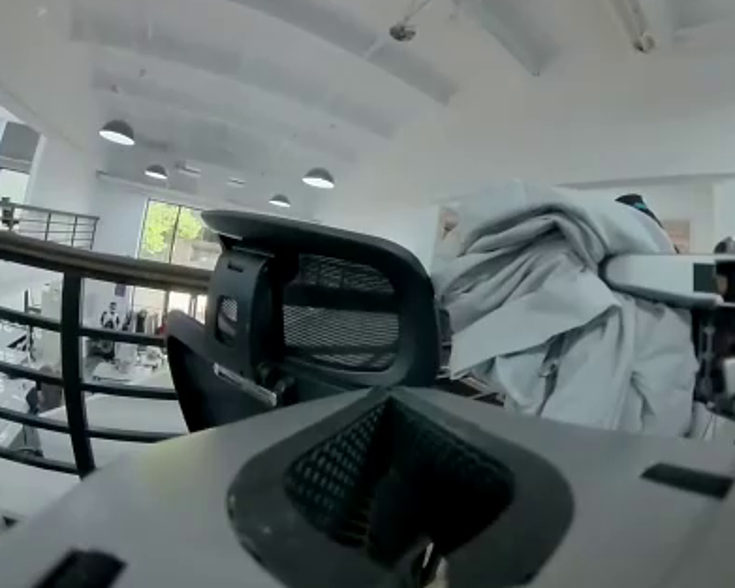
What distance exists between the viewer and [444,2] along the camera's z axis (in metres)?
1.81

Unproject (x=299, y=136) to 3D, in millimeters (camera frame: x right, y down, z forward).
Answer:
(-1310, -2899, 4720)

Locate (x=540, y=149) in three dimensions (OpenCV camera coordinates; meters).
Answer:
(1.762, -1.431, 2.338)

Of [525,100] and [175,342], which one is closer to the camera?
[175,342]

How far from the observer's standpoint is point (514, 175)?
2604mm

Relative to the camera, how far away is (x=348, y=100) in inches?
149.38

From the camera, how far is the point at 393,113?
3.96m

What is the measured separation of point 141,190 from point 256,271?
8.00 m

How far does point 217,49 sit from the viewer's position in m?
2.85

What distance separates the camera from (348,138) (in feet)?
15.38

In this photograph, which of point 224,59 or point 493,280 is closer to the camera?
point 493,280

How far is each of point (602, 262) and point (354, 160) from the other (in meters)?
6.01

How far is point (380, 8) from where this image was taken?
2.08 meters

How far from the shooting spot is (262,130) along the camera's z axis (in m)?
4.59

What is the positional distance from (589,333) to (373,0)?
11.553ft

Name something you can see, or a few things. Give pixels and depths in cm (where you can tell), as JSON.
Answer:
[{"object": "garment", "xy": [561, 318], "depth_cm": 16.2}, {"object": "black mesh-backed chair", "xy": [324, 307]}, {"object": "railing", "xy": [14, 250]}]

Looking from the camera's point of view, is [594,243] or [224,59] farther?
[224,59]

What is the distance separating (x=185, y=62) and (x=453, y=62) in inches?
152.29
